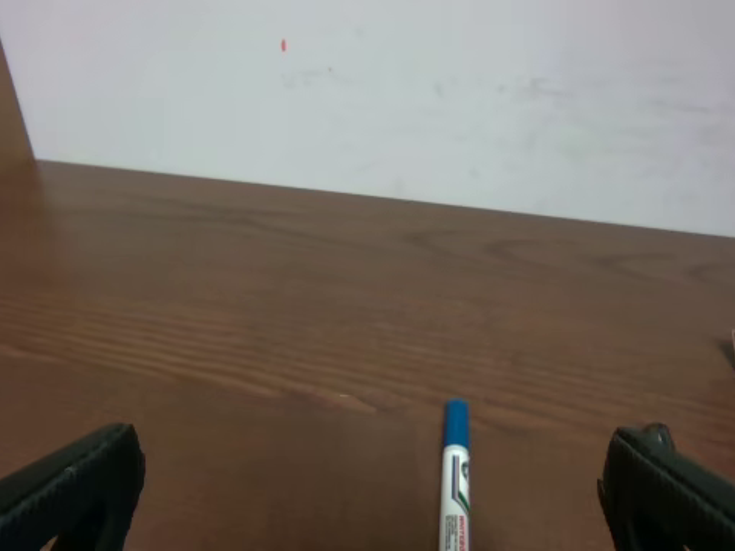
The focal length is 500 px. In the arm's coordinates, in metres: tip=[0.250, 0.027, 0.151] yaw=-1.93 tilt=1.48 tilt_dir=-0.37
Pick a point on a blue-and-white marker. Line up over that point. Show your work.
Blue-and-white marker: at (454, 505)
Spot straight below the gripper: below the picture
Offset right in the picture: about 0.053 m
Offset up in the picture: about 0.090 m
Picture right, in the arm's axes = (cos(yaw), sin(yaw)) = (cos(-1.93), sin(-1.93)) = (-0.352, -0.936)
Picture up, in the arm's axes = (-sin(yaw), cos(yaw)) = (0.936, -0.352)
Move = offset right * picture right + offset up * picture up = 0.053 * (-0.352, -0.936) + 0.090 * (0.936, -0.352) = (0.066, -0.081) m
Target = tip + move = (0.250, 0.027) + (0.066, -0.081) = (0.316, -0.054) m
Distance to move = sqrt(0.066^2 + (-0.081)^2) = 0.104 m
Lined up before the move (within 0.02 m)? 0.104 >= 0.02, so no
